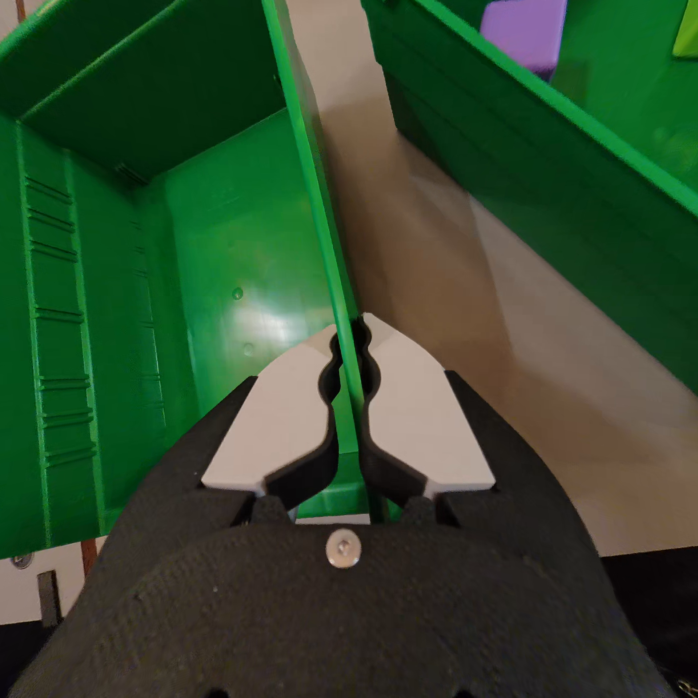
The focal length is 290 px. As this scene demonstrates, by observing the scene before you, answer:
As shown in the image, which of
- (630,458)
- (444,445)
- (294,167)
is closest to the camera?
(444,445)

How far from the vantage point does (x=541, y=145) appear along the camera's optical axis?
0.115m

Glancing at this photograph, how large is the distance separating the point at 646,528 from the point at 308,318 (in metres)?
0.238

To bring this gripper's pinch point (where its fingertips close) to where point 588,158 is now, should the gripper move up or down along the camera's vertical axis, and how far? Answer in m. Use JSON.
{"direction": "up", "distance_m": 0.057}

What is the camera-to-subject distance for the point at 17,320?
17.5cm

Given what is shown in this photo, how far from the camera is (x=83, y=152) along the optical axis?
228 millimetres

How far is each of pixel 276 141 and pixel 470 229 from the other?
164 millimetres

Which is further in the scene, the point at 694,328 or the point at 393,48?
the point at 393,48

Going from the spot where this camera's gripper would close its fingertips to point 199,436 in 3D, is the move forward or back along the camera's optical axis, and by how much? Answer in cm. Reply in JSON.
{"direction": "back", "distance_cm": 7.0}

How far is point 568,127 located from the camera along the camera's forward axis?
0.100 meters

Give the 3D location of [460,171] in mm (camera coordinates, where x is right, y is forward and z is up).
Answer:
(71, 186, 113)

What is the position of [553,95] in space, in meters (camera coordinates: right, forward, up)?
(0.069, 0.099, 0.086)

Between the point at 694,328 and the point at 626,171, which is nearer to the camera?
the point at 626,171

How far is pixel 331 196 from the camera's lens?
0.505 feet

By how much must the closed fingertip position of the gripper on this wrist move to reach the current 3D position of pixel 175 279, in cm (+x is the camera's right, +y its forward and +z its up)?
(-14.7, 10.6, 4.9)

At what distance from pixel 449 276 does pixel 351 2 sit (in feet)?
0.785

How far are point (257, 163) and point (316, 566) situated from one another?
0.270 meters

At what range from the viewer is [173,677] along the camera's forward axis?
38 millimetres

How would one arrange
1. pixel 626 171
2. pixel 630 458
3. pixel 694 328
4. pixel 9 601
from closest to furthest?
pixel 626 171 → pixel 694 328 → pixel 630 458 → pixel 9 601

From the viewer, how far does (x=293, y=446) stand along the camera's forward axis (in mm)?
72

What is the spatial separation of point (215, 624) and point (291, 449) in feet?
0.109

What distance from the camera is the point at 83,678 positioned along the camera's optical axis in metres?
0.038

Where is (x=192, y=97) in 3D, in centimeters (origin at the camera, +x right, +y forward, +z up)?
(-11.1, 20.8, 17.8)

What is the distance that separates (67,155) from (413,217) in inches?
10.43

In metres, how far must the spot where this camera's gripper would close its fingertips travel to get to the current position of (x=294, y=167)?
0.159

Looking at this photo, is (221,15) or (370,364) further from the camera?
(221,15)

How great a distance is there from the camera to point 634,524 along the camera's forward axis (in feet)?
0.544
